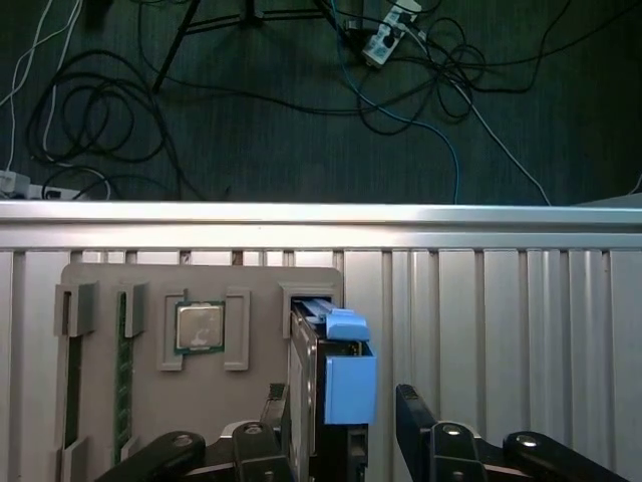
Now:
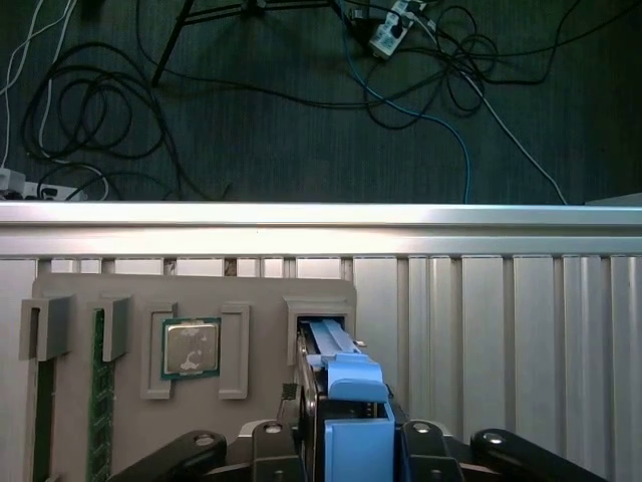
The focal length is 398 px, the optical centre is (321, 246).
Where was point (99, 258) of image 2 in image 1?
[122, 250]
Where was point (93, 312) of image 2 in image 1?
[117, 295]
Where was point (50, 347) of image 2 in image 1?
[80, 326]
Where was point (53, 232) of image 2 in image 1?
[80, 226]
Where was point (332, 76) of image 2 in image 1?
[327, 84]
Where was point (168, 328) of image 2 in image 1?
[179, 310]
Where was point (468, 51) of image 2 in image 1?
[458, 61]
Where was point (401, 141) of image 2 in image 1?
[393, 146]
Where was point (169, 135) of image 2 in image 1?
[169, 139]
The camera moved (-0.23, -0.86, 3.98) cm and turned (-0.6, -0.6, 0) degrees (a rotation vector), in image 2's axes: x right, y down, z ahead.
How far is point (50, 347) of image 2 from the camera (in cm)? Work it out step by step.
Match in image 1: (80, 326)
Lens distortion: small
With the camera's turn undone = (80, 326) rotated by (0.6, 0.6, 0) degrees = (86, 321)
Parallax in x = 86 - 50 = 36 px
Pixels from centre = 86 - 321 = -235 px
Depth = (focal length × move right - pixels from centre × move ahead) / parallax = (398 × (-0.23) - (-235) × 3.98) / 36 = (-91.54 - (-935.3)) / 36 = 843.76 / 36 = 23.4 cm
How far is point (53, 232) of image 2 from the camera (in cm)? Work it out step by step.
Match in image 1: (80, 226)
Lens distortion: small
With the camera's turn undone = (80, 226) rotated by (0.6, 0.6, 0) degrees = (86, 222)
Parallax in x = 86 - 53 = 33 px
Pixels from centre = 86 - 321 = -235 px
Depth = (focal length × move right - pixels from centre × move ahead) / parallax = (398 × (-0.23) - (-235) × 3.98) / 33 = (-91.54 - (-935.3)) / 33 = 843.76 / 33 = 25.6 cm
